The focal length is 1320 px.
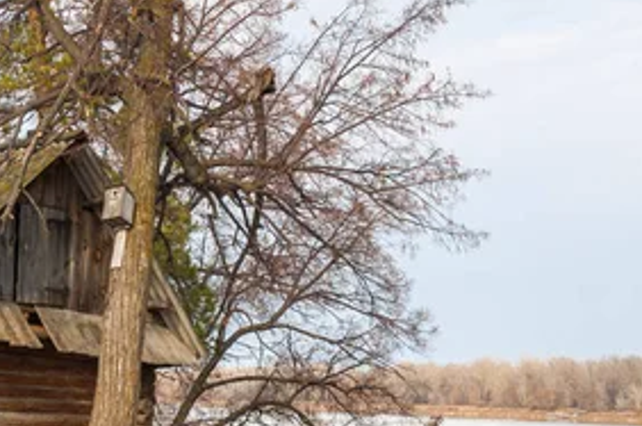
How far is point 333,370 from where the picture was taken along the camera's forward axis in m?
20.1

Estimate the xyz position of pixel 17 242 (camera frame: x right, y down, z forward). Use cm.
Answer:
(-364, 35, 1562)

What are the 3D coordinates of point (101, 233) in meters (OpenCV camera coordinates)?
(-2.76, 0.26, 16.46)

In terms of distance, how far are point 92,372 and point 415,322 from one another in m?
5.12

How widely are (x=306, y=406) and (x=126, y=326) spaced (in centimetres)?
807

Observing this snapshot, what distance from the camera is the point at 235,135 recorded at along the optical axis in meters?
16.6

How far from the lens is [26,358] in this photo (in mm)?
15882

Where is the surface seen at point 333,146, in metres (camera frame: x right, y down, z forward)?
(0.14, -0.75, 15.09)

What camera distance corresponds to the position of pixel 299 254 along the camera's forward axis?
1896 cm

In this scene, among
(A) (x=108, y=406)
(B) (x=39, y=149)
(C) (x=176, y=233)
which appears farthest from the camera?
(C) (x=176, y=233)

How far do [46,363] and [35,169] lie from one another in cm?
247

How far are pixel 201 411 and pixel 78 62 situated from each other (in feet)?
33.2

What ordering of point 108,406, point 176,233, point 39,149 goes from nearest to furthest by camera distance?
point 108,406 → point 39,149 → point 176,233

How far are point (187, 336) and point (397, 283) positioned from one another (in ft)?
11.5

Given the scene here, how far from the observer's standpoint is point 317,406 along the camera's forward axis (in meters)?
20.4

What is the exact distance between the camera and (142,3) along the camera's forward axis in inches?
519

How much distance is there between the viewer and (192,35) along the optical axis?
15.0m

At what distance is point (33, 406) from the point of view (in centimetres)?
1591

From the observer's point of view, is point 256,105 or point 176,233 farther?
point 176,233

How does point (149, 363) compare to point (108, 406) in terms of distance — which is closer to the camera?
point (108, 406)

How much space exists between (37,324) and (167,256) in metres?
4.57

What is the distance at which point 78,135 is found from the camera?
1552 centimetres

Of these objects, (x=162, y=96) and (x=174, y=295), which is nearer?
(x=162, y=96)
